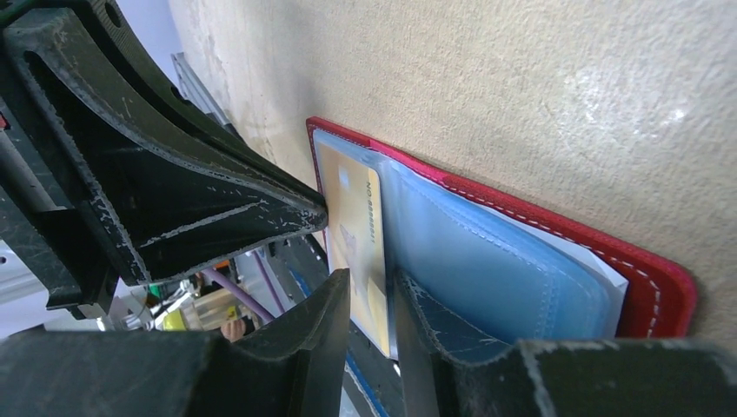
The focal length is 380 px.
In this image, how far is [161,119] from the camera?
128 mm

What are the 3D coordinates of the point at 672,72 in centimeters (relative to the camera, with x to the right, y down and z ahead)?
(4.3, -2.0, 5.4)

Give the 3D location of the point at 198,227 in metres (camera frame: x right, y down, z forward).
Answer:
(-0.075, 0.006, 0.160)

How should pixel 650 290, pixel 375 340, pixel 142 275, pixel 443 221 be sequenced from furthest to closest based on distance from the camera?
pixel 375 340 → pixel 142 275 → pixel 443 221 → pixel 650 290

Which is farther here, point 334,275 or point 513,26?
point 334,275

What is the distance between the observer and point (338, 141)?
152 millimetres

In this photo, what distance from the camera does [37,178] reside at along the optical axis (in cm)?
10.5

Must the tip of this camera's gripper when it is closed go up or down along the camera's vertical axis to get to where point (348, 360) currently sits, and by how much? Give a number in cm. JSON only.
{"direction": "down", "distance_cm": 7.1}

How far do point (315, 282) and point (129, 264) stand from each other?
0.140 m

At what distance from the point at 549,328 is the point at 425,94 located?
2.63 inches

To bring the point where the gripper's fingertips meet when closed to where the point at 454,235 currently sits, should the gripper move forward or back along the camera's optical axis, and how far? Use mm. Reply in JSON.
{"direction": "back", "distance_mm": 42}

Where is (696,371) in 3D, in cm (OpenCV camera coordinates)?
(2.7, 1.3, 3.1)

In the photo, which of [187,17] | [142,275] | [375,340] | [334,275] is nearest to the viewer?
[334,275]

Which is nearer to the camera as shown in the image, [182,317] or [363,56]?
[363,56]

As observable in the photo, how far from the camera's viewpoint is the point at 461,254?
0.349ft

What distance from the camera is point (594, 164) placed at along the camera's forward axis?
0.225ft

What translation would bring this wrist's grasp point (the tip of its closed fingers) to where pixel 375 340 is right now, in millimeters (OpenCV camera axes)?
(2, 34, 30)

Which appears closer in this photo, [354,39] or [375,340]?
[354,39]

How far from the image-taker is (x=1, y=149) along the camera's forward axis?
9.9cm

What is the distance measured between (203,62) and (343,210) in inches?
12.85

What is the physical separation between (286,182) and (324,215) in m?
0.024

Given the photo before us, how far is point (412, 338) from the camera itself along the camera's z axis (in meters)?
0.078

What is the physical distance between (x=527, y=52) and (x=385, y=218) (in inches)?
3.08

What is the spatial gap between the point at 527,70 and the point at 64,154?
0.127 meters

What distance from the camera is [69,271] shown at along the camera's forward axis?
0.126m

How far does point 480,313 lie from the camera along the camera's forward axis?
0.107m

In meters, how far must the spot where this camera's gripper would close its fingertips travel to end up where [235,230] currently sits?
0.066
